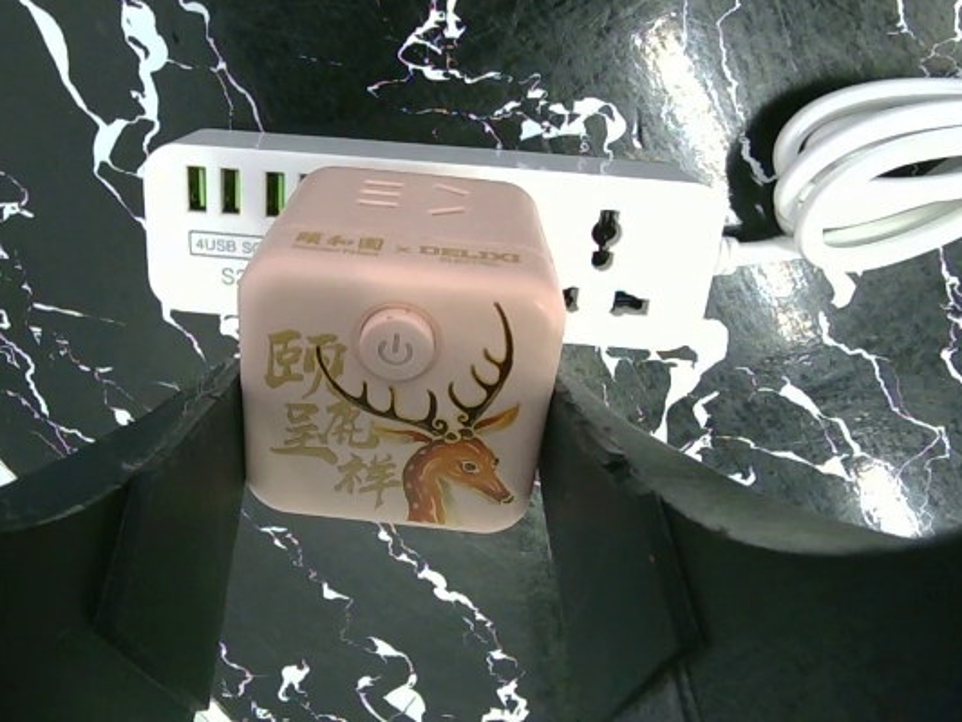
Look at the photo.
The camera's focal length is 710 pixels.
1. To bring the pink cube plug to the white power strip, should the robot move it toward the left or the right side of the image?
Right.
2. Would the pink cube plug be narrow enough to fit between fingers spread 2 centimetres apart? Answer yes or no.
No.
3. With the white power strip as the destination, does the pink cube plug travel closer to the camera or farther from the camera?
Farther.
